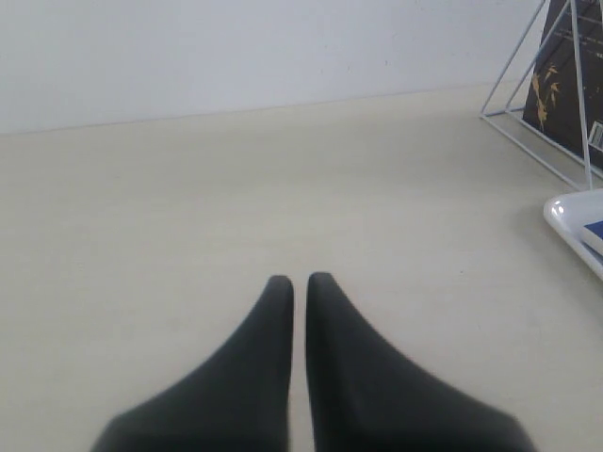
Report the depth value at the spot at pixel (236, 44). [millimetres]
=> around 627 mm
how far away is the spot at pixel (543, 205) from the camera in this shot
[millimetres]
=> around 432 mm
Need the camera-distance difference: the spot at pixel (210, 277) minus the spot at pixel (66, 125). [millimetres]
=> around -279 mm
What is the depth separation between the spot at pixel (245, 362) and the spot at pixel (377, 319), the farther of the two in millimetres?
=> around 267 mm
